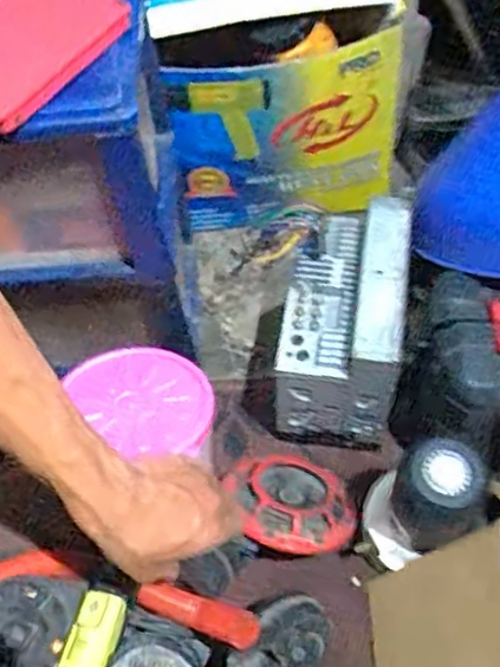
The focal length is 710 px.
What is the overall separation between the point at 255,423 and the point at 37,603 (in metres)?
0.251

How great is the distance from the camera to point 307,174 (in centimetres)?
74.1

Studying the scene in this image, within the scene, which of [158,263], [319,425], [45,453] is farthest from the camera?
[319,425]

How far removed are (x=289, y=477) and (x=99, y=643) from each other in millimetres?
210

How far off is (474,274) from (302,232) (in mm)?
150

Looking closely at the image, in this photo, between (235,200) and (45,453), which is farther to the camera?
(235,200)

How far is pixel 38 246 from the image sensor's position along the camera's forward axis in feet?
1.903

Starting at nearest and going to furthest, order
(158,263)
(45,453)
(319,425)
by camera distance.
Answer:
(45,453), (158,263), (319,425)

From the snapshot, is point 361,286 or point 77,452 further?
point 361,286

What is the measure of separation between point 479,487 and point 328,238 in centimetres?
25.7

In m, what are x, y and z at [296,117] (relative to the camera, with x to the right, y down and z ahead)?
(0.044, -0.200, 0.678)

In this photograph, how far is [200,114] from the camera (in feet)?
2.148

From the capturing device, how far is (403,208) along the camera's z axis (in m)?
0.632

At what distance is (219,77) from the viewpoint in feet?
2.090

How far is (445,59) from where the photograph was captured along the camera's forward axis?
76.3cm

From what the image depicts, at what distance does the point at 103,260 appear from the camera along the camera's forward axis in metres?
0.586

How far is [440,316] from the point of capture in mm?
569

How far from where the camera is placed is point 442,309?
57.1 centimetres

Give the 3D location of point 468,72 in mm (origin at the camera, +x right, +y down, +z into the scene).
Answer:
(229, -271, 753)

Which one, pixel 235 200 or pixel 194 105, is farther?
pixel 235 200

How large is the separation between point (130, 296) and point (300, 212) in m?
0.164

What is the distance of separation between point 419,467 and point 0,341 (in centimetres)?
29.3

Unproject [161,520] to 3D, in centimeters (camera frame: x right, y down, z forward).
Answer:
(-5.5, 11.7, 44.1)
